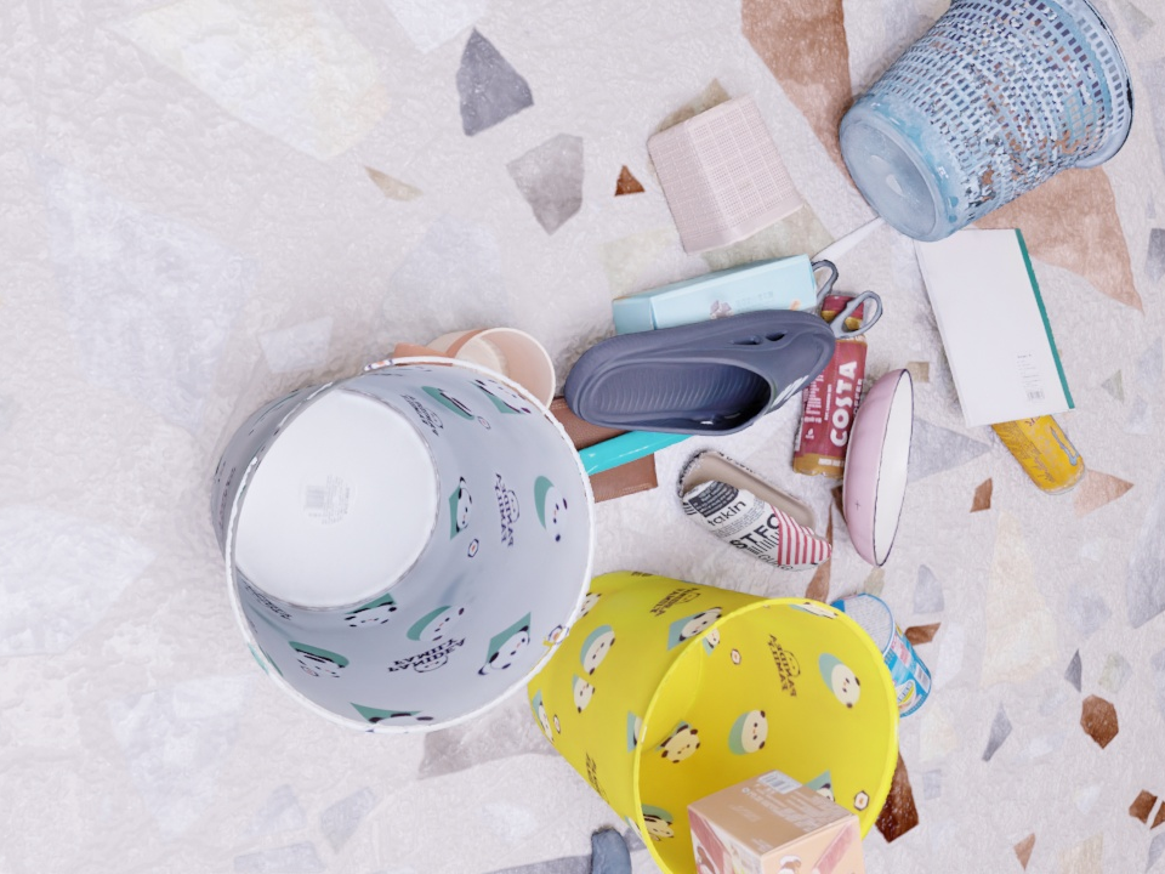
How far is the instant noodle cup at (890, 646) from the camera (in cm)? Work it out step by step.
Edge pixels: (852, 594), (921, 707)
Real span ≈ 13.2 cm
Span in the image = sqrt((921 - 852)^2 + (707 - 594)^2) = 132 px
Focal length ≈ 1110 px
Distance from the camera = focal length * real span / span in the image = 1110 * 13.2 / 132 = 111.0 cm
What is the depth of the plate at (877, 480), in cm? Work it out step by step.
Edge pixels: (894, 369), (871, 565)
Real span ≈ 19.0 cm
Span in the image = sqrt((894 - 871)^2 + (565 - 369)^2) = 197 px
Distance from the camera = focal length * real span / span in the image = 1110 * 19.0 / 197 = 107.1 cm
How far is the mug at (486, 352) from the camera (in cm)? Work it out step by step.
Edge pixels: (396, 344), (555, 392)
Real span ≈ 13.1 cm
Span in the image = sqrt((555 - 396)^2 + (392 - 344)^2) = 166 px
Distance from the camera = focal length * real span / span in the image = 1110 * 13.1 / 166 = 87.6 cm
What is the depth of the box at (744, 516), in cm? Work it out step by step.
Edge pixels: (681, 470), (827, 560)
Real span ≈ 16.2 cm
Span in the image = sqrt((827 - 681)^2 + (560 - 470)^2) = 172 px
Distance from the camera = focal length * real span / span in the image = 1110 * 16.2 / 172 = 104.5 cm
